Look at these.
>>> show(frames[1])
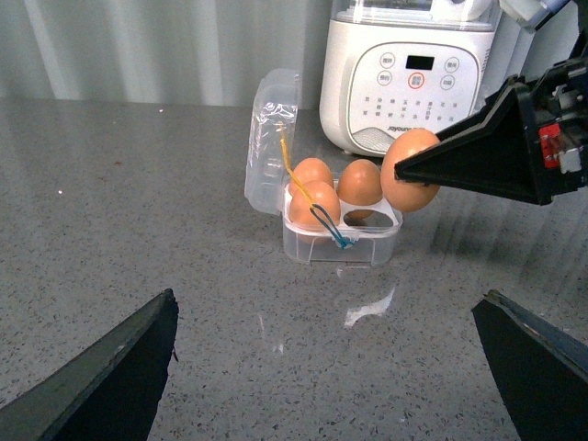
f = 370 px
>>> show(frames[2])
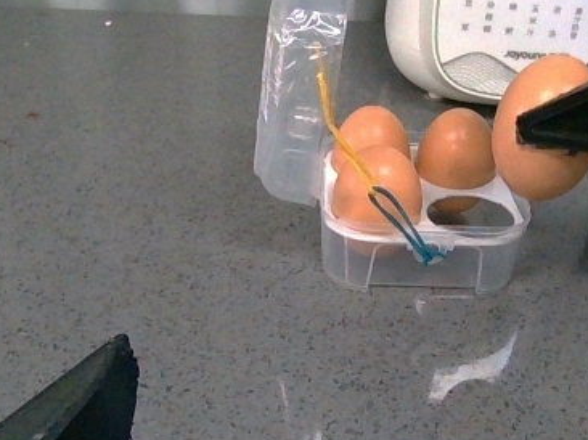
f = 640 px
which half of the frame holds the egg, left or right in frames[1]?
right
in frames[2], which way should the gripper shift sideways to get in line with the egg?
right
